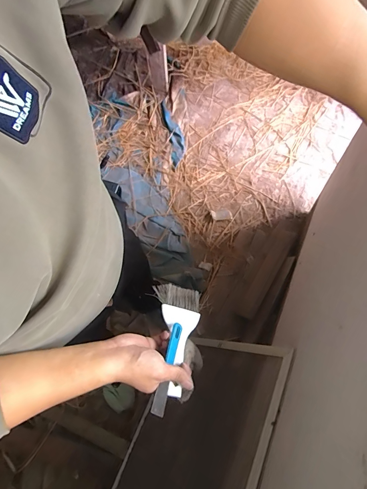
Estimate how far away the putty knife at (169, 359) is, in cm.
48.0
